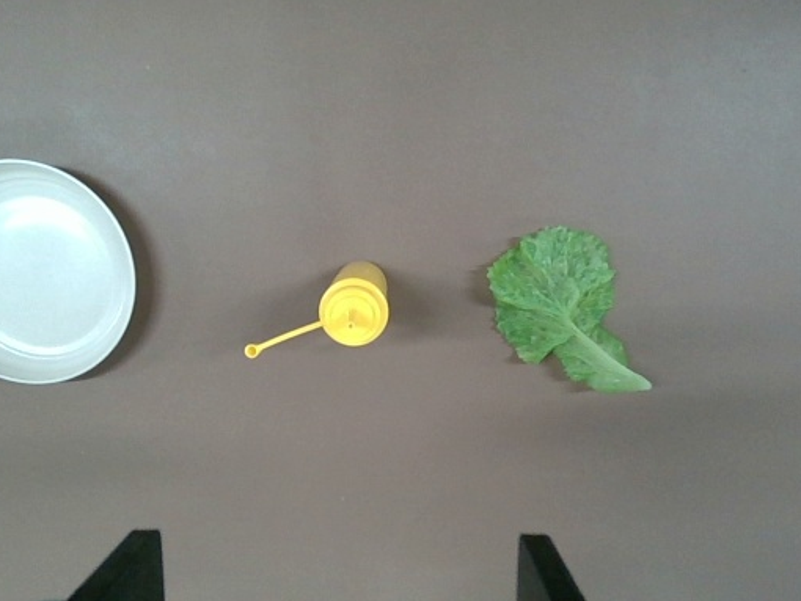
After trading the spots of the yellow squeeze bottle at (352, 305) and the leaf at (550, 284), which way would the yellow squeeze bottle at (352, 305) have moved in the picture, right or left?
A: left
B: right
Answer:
B: right
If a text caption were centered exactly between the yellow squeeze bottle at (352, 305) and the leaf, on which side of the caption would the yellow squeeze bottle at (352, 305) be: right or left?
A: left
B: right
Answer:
A: left
